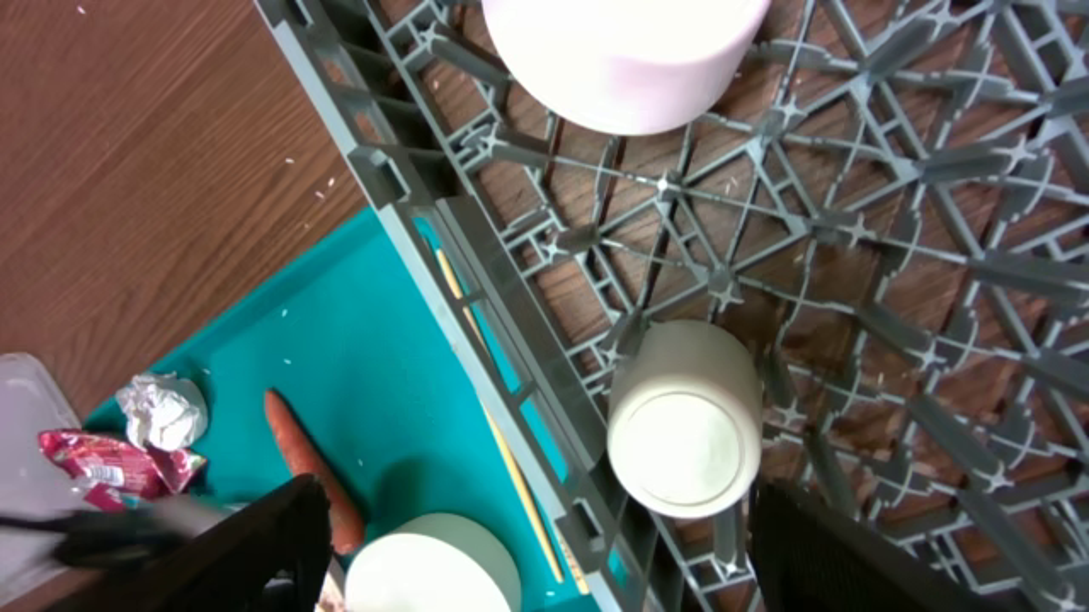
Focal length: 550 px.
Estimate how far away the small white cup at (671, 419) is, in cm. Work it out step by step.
Physical size: about 5.5 cm
Endpoints: (610, 419), (759, 419)
Apparent size = 759 - 610 = 149 px
Distance from the camera = focal length * physical size / apparent size = 550 * 5.5 / 149 = 20.3 cm
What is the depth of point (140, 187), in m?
0.420
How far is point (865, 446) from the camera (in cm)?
29.5
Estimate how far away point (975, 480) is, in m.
0.207
